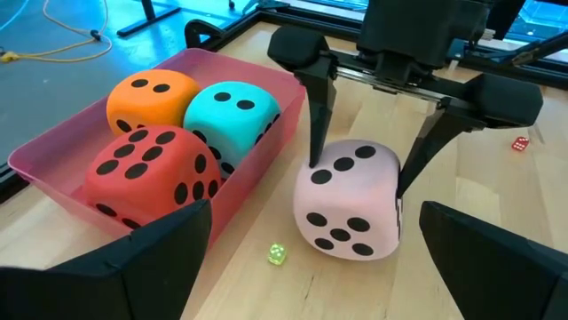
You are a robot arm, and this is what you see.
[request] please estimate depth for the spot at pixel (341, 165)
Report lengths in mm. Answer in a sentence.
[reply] The camera sees the spot at pixel (341, 165) at a depth of 230 mm.
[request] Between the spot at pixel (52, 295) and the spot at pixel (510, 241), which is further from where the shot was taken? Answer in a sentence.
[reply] Of the two, the spot at pixel (510, 241) and the spot at pixel (52, 295), the farther is the spot at pixel (510, 241).
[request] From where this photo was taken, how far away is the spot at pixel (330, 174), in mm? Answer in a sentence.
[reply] Relative to the camera, the spot at pixel (330, 174) sits at a depth of 227 mm.
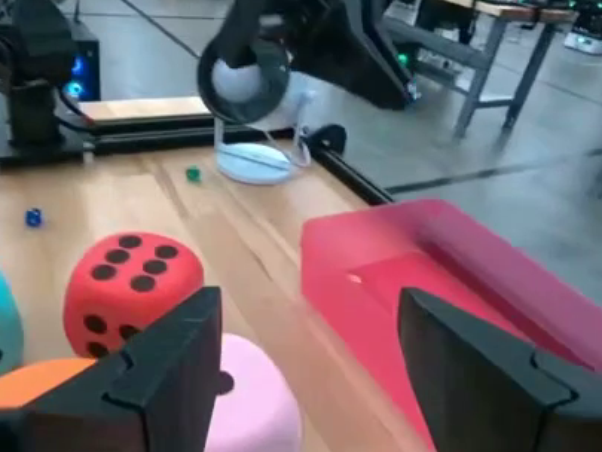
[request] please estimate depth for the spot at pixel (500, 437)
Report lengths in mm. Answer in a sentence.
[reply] The camera sees the spot at pixel (500, 437) at a depth of 71 mm.
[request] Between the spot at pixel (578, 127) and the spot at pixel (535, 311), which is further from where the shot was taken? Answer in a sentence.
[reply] Of the two, the spot at pixel (535, 311) and the spot at pixel (578, 127), the farther is the spot at pixel (578, 127).
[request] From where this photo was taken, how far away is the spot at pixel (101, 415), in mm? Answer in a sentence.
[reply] Relative to the camera, the spot at pixel (101, 415) sits at a depth of 53 mm.
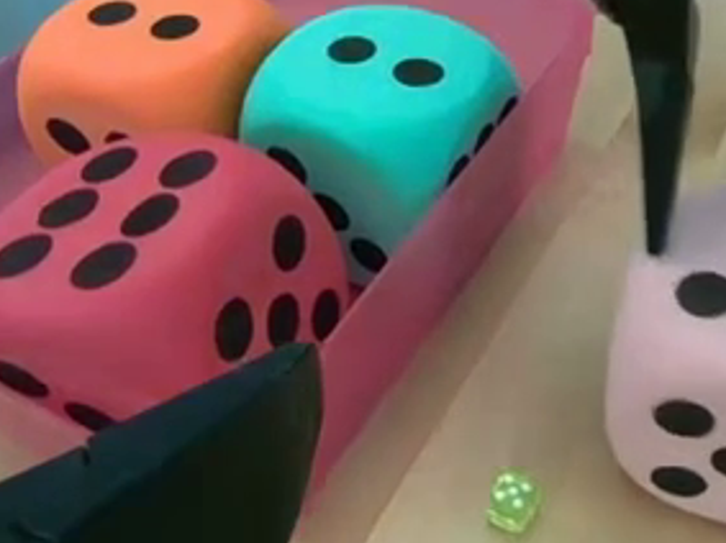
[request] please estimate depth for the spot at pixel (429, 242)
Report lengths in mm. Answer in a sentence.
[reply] The camera sees the spot at pixel (429, 242) at a depth of 271 mm.
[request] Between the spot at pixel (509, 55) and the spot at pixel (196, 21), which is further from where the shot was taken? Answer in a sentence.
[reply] Of the two, the spot at pixel (196, 21) and the spot at pixel (509, 55), the farther is the spot at pixel (509, 55).
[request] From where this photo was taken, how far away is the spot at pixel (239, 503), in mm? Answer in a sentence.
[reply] Relative to the camera, the spot at pixel (239, 503) sits at a depth of 90 mm.
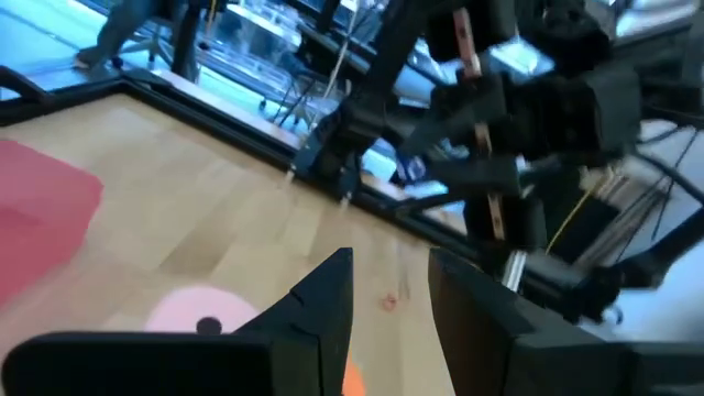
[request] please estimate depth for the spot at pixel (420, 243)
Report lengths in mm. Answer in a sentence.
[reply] The camera sees the spot at pixel (420, 243) at a depth of 664 mm.
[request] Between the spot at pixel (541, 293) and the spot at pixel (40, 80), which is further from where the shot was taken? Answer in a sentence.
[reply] Of the two, the spot at pixel (40, 80) and the spot at pixel (541, 293), the farther is the spot at pixel (541, 293).
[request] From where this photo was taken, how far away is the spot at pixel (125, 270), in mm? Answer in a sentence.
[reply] Relative to the camera, the spot at pixel (125, 270) sits at a depth of 348 mm.
